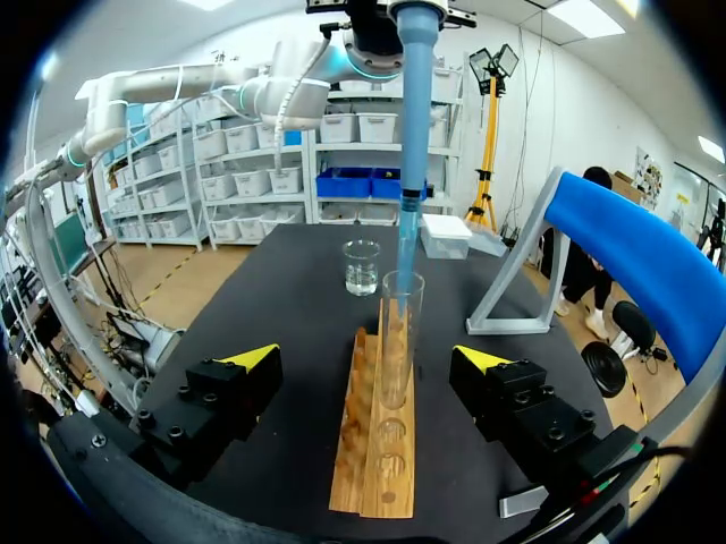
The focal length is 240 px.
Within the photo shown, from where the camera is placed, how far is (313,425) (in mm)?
223

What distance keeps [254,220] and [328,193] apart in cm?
74.0

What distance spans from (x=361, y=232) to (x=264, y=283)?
31.7 centimetres

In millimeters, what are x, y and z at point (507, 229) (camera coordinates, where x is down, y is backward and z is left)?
(-401, -2368, -1583)

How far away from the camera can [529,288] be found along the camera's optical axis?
444 millimetres

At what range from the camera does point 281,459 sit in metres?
0.180

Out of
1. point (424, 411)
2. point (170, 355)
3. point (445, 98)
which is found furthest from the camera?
point (445, 98)

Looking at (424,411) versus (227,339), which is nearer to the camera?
(424,411)

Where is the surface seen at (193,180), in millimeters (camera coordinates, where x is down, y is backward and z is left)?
(-932, -2014, 1932)

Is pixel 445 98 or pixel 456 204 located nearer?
pixel 445 98

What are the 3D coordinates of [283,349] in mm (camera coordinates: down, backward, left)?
(124, -318, 124)

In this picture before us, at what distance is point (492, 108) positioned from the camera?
128.3cm

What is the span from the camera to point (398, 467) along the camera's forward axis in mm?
126

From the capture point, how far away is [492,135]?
55.10 inches

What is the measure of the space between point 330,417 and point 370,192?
1.729 m

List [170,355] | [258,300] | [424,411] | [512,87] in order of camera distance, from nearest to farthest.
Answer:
[424,411], [170,355], [258,300], [512,87]

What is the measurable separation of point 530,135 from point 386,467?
2.799 m

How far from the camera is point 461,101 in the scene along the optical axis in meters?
1.358

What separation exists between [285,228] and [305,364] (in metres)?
0.504

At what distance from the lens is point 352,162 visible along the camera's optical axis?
221.0cm

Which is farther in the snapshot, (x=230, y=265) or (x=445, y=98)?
(x=230, y=265)

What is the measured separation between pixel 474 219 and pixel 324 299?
5.272ft

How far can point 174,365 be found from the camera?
0.844ft
